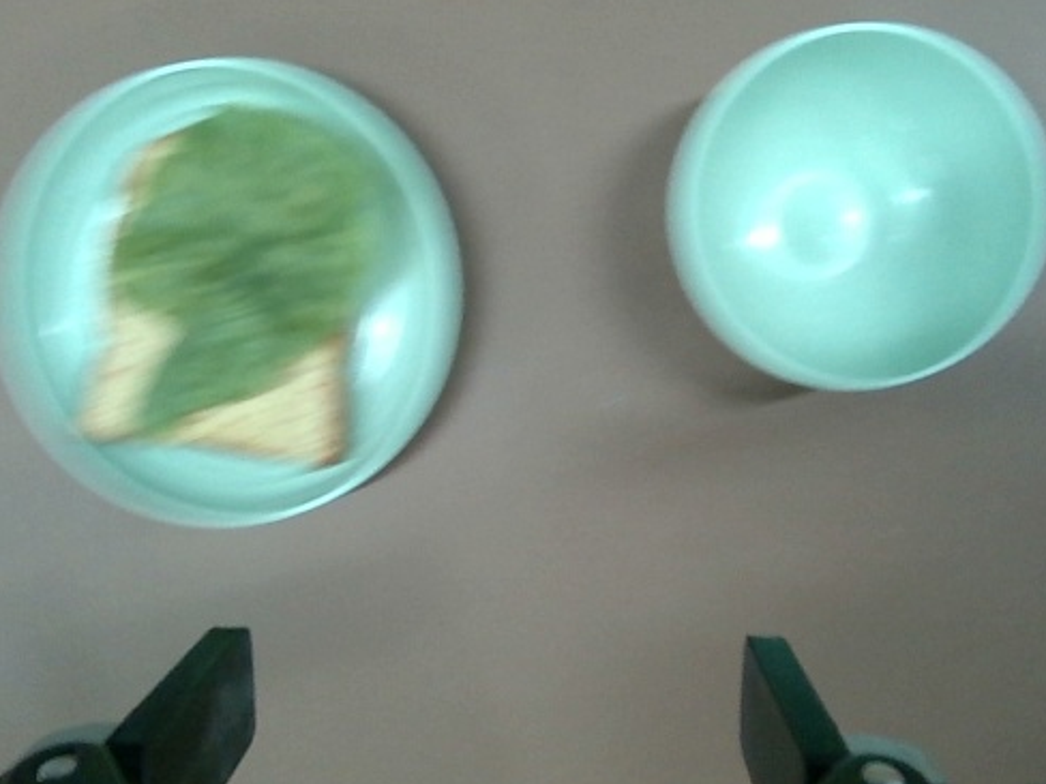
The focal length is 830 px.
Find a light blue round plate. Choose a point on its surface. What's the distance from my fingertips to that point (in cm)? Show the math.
Where the fingertips would meet: at (498, 680), depth ≈ 16.4 cm
Light blue round plate: at (61, 208), depth ≈ 36.4 cm
Forward = object depth − fingertip depth = 36.4 − 16.4 = 20.0 cm
Right of the fingertips ≈ -20.6 cm
Down from the fingertips ≈ -13.2 cm
Distance = √(forward² + right² + down²) = √(20.0² + (-20.6)² + (-13.2)²) = 31.6 cm
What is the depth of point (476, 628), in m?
0.378
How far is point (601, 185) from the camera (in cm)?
36.1
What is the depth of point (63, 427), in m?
0.362
